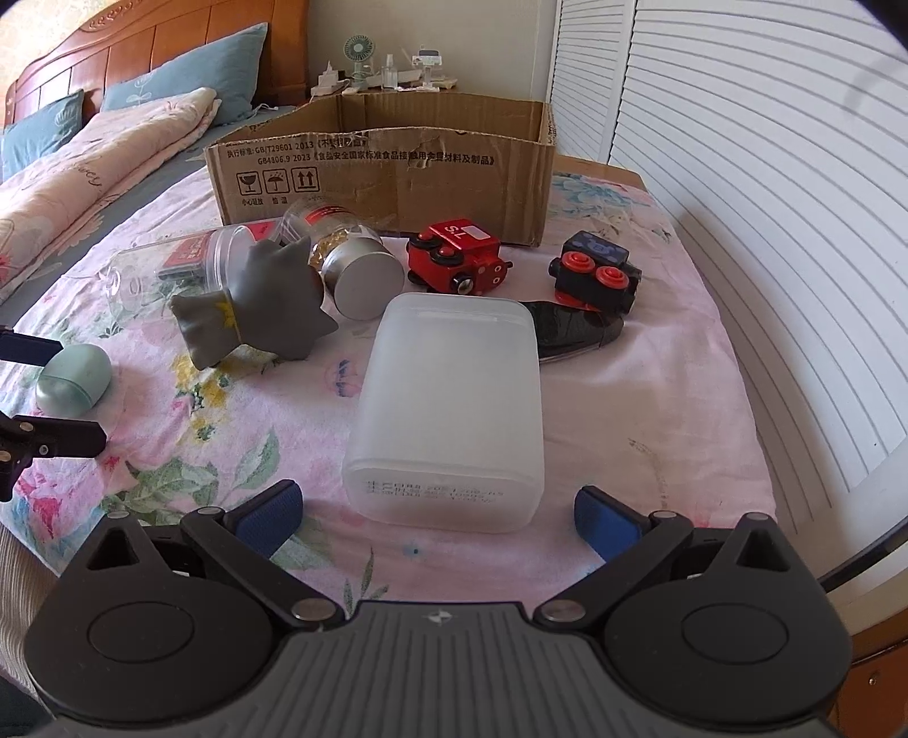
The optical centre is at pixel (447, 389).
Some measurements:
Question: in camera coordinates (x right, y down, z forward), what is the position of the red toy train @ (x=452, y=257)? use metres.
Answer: (0.007, -0.070, 0.216)

